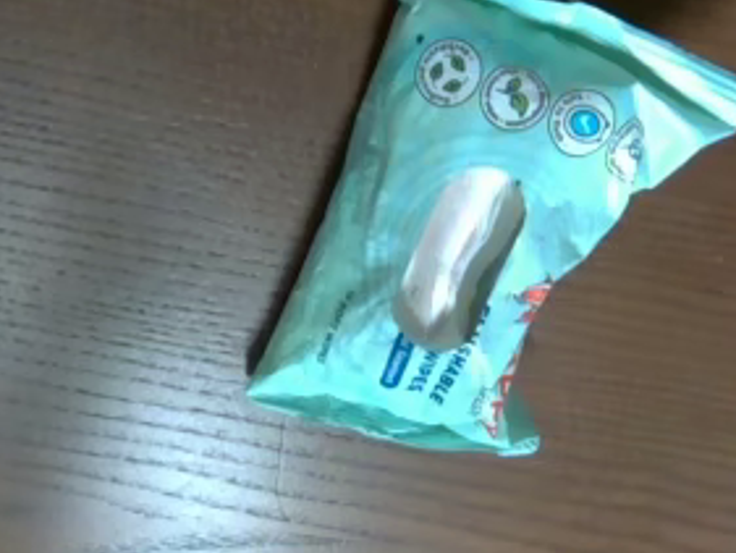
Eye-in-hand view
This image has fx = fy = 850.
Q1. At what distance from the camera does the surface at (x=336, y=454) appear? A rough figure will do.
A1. Seen from the camera, the surface at (x=336, y=454) lies at a depth of 27 cm.

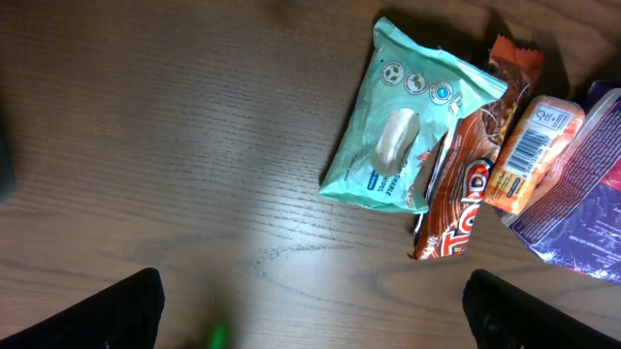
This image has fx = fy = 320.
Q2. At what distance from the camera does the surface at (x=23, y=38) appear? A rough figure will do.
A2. Seen from the camera, the surface at (x=23, y=38) lies at a depth of 19 cm.

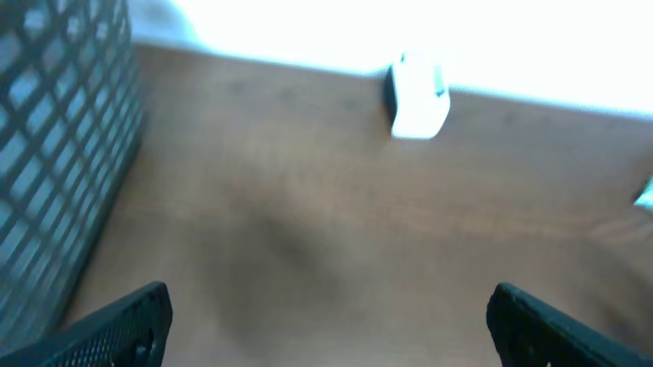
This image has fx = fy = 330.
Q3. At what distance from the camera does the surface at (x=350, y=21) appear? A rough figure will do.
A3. Seen from the camera, the surface at (x=350, y=21) lies at a depth of 55 cm.

